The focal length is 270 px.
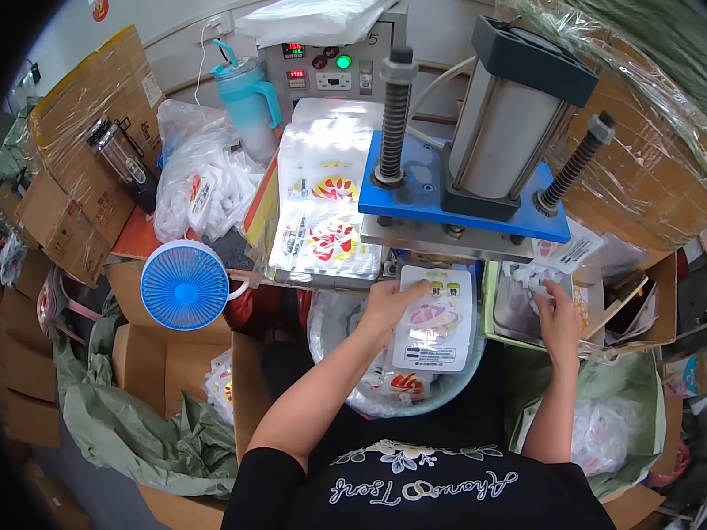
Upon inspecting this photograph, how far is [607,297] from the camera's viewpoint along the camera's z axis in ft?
1.163

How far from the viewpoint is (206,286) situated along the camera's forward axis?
43.5cm

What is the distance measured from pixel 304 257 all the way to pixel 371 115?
0.307m

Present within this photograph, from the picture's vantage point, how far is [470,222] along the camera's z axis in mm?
241

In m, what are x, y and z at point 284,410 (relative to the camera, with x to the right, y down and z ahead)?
(-0.090, 0.178, 0.294)

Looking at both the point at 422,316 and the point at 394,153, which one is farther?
the point at 422,316

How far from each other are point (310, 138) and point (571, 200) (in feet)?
1.566

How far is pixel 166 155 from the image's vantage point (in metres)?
0.539

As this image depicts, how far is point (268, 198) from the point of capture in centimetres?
48.1

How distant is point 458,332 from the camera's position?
371 millimetres

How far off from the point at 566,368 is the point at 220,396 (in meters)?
0.957

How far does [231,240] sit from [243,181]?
13.2cm

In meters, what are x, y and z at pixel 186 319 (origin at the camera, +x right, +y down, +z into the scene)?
(-0.305, 0.095, 0.417)

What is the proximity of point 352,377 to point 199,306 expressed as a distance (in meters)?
0.305

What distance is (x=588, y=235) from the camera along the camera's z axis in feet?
1.021

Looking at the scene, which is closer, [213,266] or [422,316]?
[422,316]

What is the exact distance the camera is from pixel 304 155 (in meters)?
0.493

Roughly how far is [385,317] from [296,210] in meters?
0.265

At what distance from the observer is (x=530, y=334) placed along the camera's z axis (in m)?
0.415

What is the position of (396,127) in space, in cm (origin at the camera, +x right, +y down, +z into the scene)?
(3.3, -11.4, 20.1)

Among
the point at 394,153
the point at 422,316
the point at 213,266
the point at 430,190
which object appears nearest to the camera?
the point at 394,153

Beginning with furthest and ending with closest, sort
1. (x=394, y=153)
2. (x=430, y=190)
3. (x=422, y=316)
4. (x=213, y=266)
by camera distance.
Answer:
(x=213, y=266) > (x=422, y=316) > (x=430, y=190) > (x=394, y=153)
